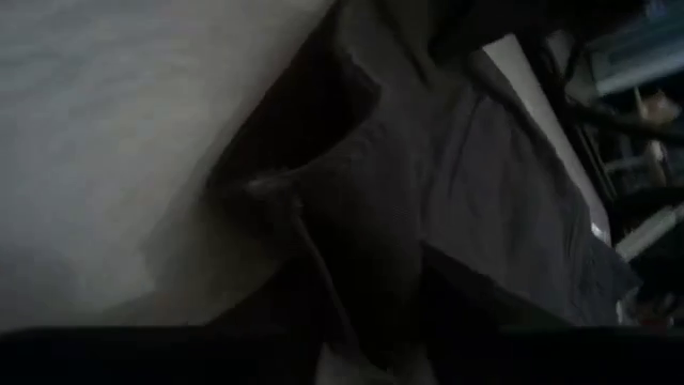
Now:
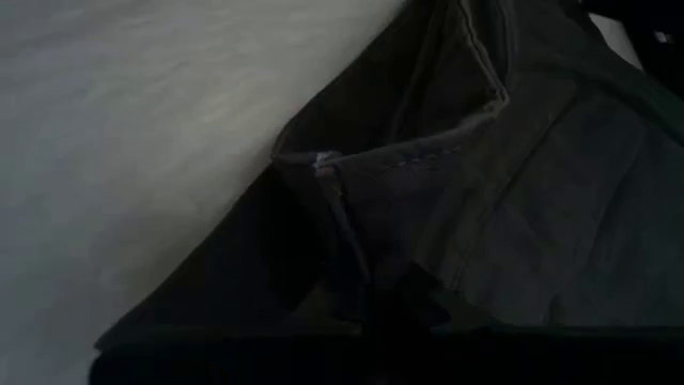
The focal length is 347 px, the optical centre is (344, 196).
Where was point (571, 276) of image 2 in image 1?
[511, 192]
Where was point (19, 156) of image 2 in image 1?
[57, 154]
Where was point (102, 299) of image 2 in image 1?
[197, 298]
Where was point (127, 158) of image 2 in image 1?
[174, 141]
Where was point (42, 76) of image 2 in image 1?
[51, 52]
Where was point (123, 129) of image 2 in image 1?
[159, 109]
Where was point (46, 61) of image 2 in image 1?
[49, 33]
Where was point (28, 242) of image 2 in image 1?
[101, 253]
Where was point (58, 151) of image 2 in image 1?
[99, 142]
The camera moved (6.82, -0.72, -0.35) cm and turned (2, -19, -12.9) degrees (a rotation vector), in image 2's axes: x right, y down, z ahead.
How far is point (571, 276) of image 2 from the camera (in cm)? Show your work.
Match in image 1: (511, 192)
Lens distortion: small
Corrected for the turn = (511, 192) rotated by (-2, 19, 12.9) degrees = (681, 267)
Parallax in x = 681 - 571 = 110 px
Pixels from centre = 681 - 344 = 337 px
Depth = (focal length × move right - pixels from centre × move ahead) / parallax = (347 × 6.82 - 337 × (-0.35)) / 110 = (2366.54 - (-117.95)) / 110 = 2484.49 / 110 = 22.6 cm
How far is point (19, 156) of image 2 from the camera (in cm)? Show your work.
Match in image 1: (57, 154)
Lens distortion: small
Corrected for the turn = (57, 154) rotated by (-2, 19, 12.9) degrees = (225, 132)
Parallax in x = 225 - 19 = 206 px
Pixels from centre = 225 - 344 = -119 px
Depth = (focal length × move right - pixels from centre × move ahead) / parallax = (347 × 6.82 - (-119) × (-0.35)) / 206 = (2366.54 - 41.65) / 206 = 2324.89 / 206 = 11.3 cm
